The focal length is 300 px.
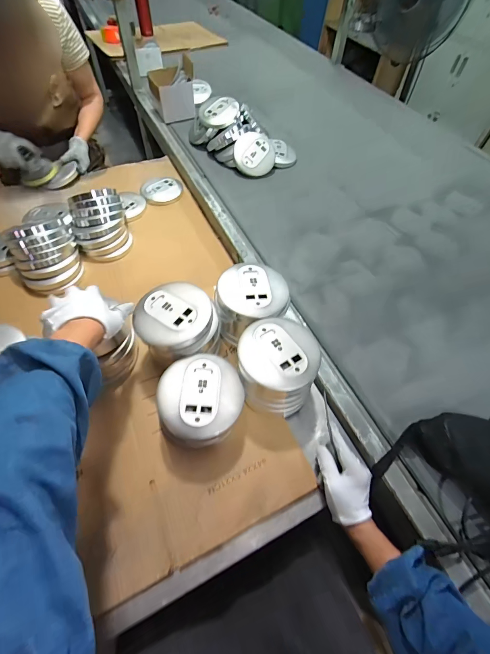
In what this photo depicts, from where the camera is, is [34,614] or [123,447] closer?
[34,614]

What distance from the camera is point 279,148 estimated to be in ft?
3.00

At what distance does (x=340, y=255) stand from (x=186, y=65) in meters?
0.81

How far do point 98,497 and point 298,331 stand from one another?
399 mm

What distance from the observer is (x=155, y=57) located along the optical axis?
1.17 m

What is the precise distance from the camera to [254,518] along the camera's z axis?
0.44 metres

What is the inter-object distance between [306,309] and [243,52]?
132.8 cm

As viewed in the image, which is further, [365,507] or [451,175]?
[451,175]

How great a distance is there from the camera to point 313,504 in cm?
46.7

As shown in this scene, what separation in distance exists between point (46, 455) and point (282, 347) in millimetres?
330

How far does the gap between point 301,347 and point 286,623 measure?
39.2 centimetres

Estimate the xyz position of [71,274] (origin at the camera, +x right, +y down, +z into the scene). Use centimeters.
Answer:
(-41.5, -12.5, 71.5)

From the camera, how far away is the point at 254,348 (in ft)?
1.55

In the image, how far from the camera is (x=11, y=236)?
0.65 meters

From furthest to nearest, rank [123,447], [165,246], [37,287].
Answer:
[165,246], [37,287], [123,447]

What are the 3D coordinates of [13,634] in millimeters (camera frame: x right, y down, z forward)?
(-119, 158, 154)

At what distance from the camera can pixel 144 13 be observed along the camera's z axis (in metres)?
1.32

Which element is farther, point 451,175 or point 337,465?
point 451,175

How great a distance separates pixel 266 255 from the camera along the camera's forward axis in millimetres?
730

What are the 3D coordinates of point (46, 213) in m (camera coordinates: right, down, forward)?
(-0.510, -0.292, 0.768)

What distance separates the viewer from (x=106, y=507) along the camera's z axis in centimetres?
44.0

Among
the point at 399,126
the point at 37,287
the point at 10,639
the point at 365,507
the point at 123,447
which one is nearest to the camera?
the point at 10,639

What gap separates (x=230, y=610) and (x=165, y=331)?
0.42 meters
